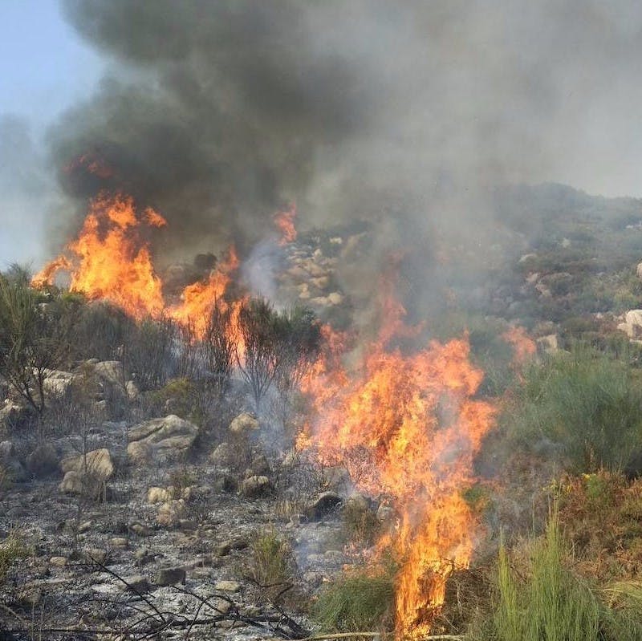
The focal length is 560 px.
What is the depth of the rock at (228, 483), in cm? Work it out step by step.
Opposite edges: (215, 484), (238, 484)
True span: about 33.0 cm
Apparent span = 238 - 215 = 23 px
Depth = focal length * true span / apparent span = 560 * 33.0 / 23 = 803.5 cm
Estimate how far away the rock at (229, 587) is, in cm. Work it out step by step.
Opposite edges: (215, 584), (240, 588)
True span: about 22.8 cm
Apparent span = sqrt((240 - 215)^2 + (588 - 584)^2) = 25 px
Depth = focal length * true span / apparent span = 560 * 22.8 / 25 = 510.7 cm
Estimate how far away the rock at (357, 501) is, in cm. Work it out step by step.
Opposite edges: (347, 500), (372, 504)
True span: about 32.9 cm
Apparent span = sqrt((372 - 347)^2 + (504 - 500)^2) = 25 px
Depth = focal length * true span / apparent span = 560 * 32.9 / 25 = 737.0 cm
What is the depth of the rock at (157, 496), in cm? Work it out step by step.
Opposite edges: (146, 496), (171, 496)
True span: about 32.9 cm
Apparent span = 171 - 146 = 25 px
Depth = focal length * true span / apparent span = 560 * 32.9 / 25 = 737.0 cm
